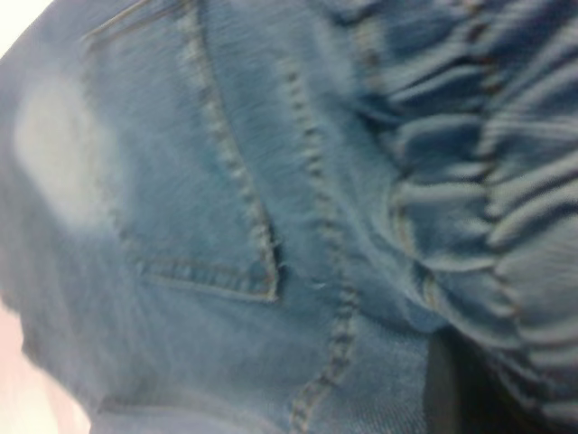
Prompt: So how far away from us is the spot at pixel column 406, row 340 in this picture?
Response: That's 22.4 cm.

